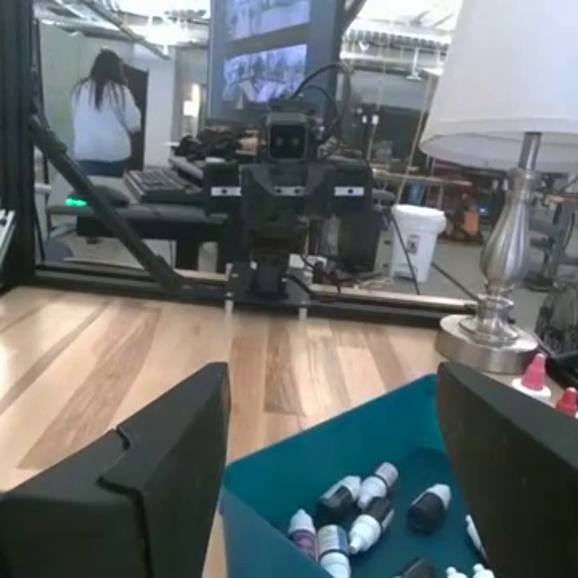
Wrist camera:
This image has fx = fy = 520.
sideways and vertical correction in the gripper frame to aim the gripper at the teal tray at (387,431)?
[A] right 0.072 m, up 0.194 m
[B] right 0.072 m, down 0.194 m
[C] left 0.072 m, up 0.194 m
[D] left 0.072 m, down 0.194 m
B
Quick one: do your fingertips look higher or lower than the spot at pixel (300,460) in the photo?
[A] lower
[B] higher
B
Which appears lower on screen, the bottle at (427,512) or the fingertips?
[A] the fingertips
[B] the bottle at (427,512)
B
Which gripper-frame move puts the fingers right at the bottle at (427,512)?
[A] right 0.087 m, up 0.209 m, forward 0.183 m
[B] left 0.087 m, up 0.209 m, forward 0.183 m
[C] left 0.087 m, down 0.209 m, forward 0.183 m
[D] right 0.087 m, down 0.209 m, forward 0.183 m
D
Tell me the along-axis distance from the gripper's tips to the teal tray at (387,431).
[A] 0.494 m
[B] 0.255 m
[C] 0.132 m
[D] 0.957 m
B
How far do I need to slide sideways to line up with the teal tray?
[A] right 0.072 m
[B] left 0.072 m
A
